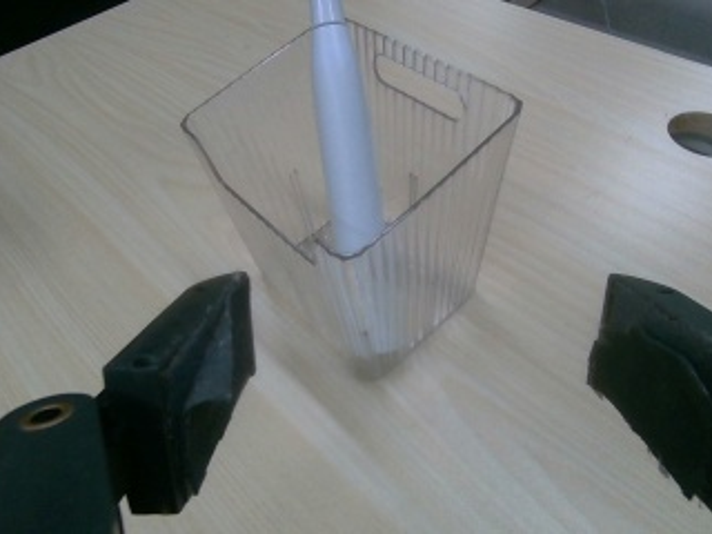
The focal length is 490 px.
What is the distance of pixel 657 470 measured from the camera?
19.9 centimetres

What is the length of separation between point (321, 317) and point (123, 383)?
0.520 feet

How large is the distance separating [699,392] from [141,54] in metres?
0.508

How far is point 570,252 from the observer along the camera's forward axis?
0.271 m

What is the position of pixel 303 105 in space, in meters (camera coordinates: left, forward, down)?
(0.025, 0.240, -0.079)

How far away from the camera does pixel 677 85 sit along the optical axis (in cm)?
35.1

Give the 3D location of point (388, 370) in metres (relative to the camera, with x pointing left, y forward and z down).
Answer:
(-0.016, 0.238, 0.051)

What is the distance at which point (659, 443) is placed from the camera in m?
0.077

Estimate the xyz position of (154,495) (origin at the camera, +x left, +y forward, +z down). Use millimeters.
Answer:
(28, 70, 32)

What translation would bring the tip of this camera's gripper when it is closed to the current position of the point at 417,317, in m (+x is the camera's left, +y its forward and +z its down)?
(-0.014, 0.108, 0.016)

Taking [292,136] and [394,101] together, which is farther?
[292,136]

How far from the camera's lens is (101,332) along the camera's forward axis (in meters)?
0.273

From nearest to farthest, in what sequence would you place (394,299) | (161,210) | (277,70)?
(394,299)
(277,70)
(161,210)

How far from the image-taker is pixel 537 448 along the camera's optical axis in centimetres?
21.1

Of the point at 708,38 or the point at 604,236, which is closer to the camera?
the point at 604,236

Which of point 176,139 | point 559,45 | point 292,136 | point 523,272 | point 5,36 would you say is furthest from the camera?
point 5,36

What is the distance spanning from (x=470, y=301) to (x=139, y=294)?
189 millimetres

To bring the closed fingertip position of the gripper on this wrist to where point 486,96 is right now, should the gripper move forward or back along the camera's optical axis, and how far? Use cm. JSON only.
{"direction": "forward", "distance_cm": 6.9}

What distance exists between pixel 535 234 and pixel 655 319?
21.2 cm

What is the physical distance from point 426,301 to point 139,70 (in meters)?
0.368

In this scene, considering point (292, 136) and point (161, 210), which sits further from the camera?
point (161, 210)

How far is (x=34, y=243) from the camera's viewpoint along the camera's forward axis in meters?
0.320

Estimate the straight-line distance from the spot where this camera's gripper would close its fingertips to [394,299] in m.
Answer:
0.078

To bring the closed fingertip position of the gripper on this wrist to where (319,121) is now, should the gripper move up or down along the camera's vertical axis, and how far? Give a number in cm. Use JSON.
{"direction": "up", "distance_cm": 7.2}

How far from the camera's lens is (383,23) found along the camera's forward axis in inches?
17.62

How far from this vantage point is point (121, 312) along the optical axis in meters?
0.280

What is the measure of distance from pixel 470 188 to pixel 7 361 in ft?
0.854
